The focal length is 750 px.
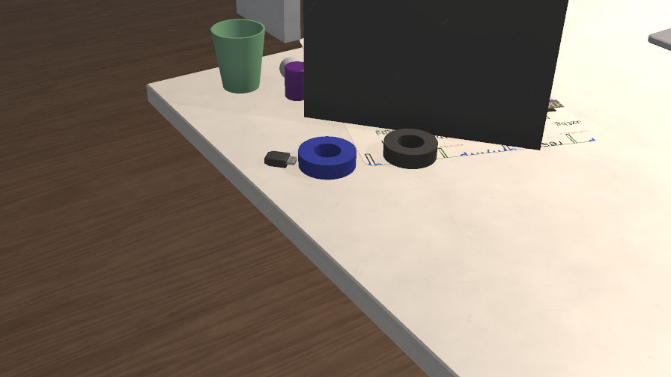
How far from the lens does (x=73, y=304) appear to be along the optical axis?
1.756 m

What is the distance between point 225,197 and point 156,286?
41.2 cm

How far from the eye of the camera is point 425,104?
3.019 feet

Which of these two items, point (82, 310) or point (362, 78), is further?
point (82, 310)

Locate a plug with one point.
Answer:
(279, 159)

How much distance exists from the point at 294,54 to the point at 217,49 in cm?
17.5

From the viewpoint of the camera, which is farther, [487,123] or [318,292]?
[318,292]

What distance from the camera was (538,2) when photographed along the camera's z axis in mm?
821

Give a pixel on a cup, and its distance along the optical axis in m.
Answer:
(239, 53), 0.992 m

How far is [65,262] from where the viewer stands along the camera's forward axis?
74.35 inches

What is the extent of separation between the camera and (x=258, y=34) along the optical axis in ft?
3.256

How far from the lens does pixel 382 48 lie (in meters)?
0.897

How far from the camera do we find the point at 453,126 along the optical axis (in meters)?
0.926

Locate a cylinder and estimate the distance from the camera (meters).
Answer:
(294, 81), 0.998 meters

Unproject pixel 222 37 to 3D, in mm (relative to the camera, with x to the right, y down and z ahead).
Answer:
(-147, -197, 981)

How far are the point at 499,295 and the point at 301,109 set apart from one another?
41.7cm

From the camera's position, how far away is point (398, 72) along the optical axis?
90.7 cm

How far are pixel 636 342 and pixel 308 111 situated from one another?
497mm

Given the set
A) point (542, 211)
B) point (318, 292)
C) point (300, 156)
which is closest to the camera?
point (542, 211)

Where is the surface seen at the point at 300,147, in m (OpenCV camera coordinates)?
(-0.040, -0.047, 0.871)
